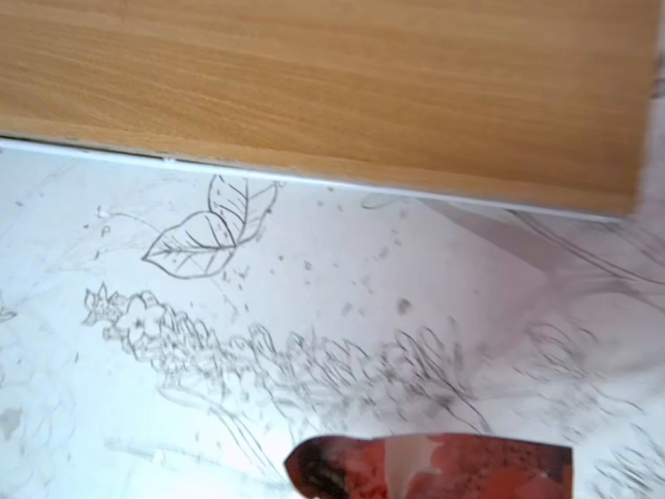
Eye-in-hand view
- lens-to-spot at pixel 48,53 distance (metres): 0.186
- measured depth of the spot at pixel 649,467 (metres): 0.150
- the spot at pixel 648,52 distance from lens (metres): 0.150
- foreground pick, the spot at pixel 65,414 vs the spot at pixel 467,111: spot at pixel 467,111
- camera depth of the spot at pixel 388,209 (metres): 0.176
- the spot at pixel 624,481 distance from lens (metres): 0.151
